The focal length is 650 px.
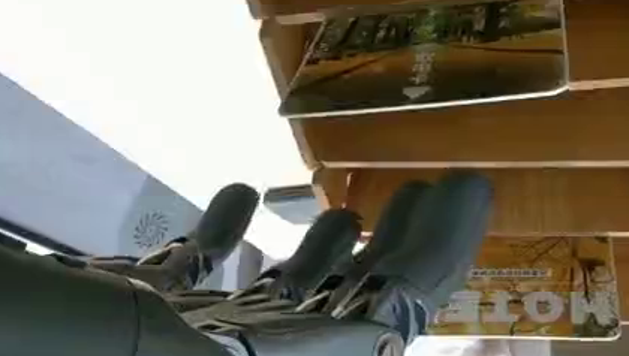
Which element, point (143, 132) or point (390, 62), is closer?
point (390, 62)

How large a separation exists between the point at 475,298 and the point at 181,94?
0.255 m

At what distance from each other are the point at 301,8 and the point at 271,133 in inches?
10.72

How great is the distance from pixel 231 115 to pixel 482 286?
256 mm

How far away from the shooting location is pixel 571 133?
0.540 feet

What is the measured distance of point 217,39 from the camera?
12.83 inches

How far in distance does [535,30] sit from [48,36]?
0.278 m

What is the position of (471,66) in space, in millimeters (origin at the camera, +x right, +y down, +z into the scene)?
(30, -21, 121)

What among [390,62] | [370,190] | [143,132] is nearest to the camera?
[390,62]

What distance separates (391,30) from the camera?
5.54 inches

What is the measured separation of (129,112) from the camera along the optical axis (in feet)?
1.358

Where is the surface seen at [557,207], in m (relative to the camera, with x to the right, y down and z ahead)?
(0.070, 0.008, 0.184)

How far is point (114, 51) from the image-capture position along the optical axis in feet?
1.128

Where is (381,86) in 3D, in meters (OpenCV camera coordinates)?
(0.013, -0.018, 0.124)

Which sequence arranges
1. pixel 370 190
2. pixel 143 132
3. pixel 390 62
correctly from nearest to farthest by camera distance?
pixel 390 62
pixel 370 190
pixel 143 132

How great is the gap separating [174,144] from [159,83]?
84mm

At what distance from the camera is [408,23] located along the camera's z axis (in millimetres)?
142

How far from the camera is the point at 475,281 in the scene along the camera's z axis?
0.180m

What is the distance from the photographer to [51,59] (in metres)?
0.356

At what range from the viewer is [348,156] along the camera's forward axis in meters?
0.182
